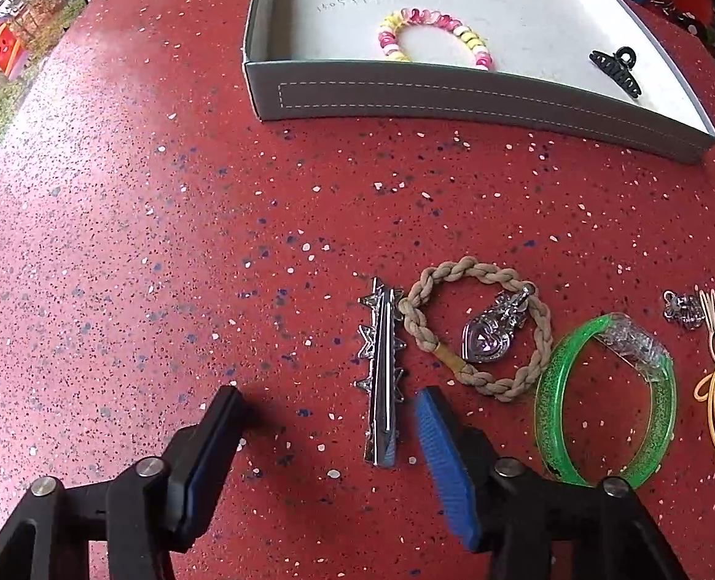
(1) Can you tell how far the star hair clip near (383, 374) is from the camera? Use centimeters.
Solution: Approx. 13 cm
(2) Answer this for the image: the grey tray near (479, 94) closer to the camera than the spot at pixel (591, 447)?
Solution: No
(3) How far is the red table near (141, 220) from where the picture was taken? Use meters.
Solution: Approx. 0.14 m
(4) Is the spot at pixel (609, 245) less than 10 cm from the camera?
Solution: No
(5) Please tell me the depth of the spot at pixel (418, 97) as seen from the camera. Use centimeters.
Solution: Approx. 15 cm
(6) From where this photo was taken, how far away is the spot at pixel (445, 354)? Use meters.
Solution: Approx. 0.13 m
